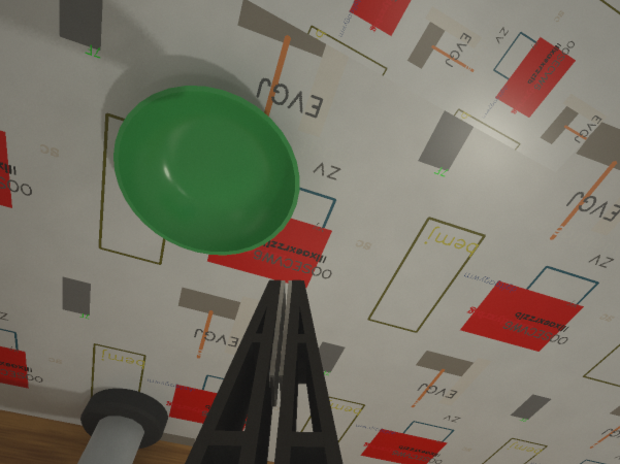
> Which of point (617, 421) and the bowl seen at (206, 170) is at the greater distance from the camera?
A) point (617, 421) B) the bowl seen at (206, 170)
A) point (617, 421)
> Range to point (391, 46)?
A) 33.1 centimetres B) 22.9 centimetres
B) 22.9 centimetres
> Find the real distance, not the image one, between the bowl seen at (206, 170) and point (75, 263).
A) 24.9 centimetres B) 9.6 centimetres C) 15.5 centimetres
C) 15.5 centimetres
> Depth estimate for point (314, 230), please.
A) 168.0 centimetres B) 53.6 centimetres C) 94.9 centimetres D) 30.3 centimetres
D) 30.3 centimetres
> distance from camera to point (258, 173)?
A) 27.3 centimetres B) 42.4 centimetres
A) 27.3 centimetres
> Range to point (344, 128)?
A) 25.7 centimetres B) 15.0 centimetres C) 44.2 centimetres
A) 25.7 centimetres
